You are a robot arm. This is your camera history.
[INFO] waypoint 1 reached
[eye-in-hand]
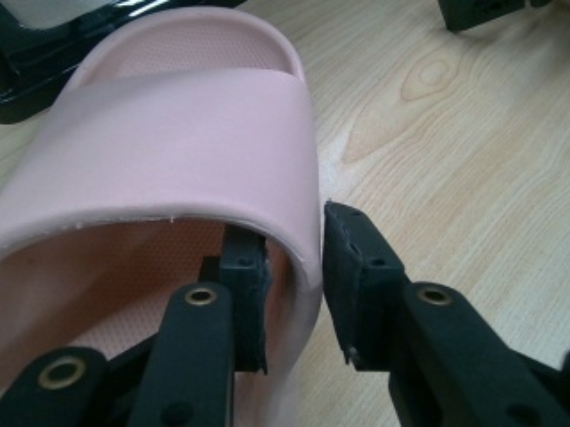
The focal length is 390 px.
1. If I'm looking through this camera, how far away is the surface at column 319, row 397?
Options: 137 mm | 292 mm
137 mm
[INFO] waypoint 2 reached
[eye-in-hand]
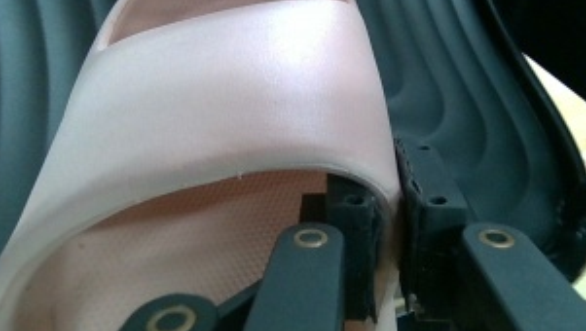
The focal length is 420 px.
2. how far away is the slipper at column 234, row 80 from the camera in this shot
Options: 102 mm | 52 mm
102 mm
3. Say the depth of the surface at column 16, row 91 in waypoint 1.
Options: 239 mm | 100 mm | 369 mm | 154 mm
154 mm
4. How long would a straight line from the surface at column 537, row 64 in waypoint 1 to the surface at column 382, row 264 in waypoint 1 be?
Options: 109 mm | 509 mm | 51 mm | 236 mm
236 mm
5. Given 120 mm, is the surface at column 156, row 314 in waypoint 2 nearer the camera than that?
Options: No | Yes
Yes
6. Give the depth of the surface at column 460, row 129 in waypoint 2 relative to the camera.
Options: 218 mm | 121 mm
218 mm
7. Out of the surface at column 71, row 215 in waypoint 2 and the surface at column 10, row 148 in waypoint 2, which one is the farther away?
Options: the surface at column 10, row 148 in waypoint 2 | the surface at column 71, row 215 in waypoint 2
the surface at column 10, row 148 in waypoint 2
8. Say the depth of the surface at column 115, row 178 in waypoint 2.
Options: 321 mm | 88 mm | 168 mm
88 mm
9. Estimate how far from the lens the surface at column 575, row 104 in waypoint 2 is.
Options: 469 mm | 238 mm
469 mm
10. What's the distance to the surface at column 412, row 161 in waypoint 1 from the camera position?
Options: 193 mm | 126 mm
193 mm
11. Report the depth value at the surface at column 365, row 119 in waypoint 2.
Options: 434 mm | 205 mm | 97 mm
97 mm
